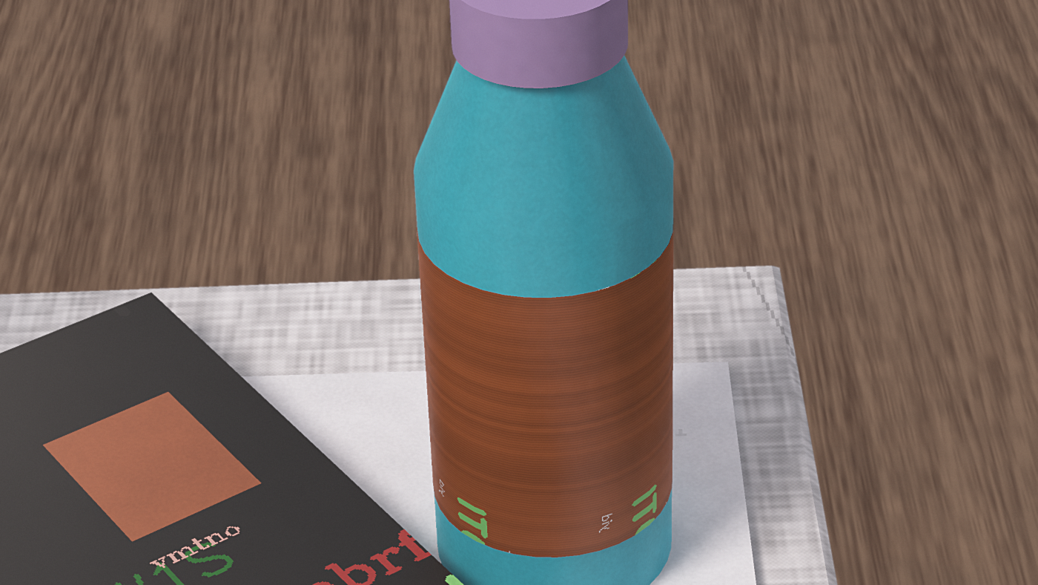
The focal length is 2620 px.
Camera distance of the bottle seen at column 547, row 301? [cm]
44.8 centimetres

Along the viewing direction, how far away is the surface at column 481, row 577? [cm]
49.0 centimetres

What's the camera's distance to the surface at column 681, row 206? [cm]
199.3 centimetres

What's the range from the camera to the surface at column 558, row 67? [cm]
43.1 centimetres

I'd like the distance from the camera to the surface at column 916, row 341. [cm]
184.3 centimetres

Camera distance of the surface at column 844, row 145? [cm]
205.7 centimetres

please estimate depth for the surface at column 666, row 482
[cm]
49.0 centimetres

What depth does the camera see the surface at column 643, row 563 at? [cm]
49.2 centimetres

